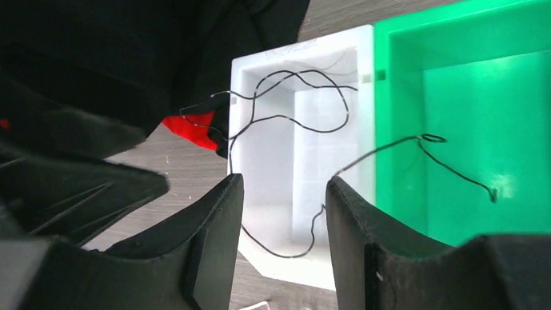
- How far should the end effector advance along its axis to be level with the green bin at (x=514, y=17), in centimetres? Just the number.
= 8.5
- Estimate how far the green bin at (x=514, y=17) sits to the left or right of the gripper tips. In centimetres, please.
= right by 12.3
